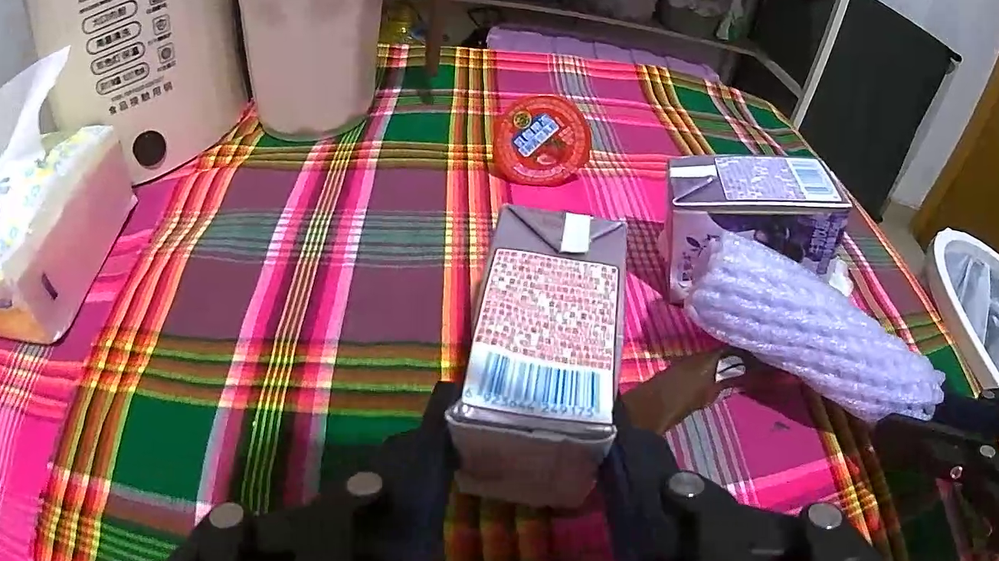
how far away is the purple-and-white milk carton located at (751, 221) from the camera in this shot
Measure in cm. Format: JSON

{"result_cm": 15.4}

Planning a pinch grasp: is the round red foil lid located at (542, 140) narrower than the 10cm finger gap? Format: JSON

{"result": true}

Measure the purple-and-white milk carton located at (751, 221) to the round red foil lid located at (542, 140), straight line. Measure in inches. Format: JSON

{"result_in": 4.2}

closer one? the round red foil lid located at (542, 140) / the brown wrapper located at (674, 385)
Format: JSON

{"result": "brown wrapper"}

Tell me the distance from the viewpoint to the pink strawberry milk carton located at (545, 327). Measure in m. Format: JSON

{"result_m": 0.107}

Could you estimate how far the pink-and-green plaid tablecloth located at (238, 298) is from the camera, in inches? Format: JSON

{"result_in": 6.2}

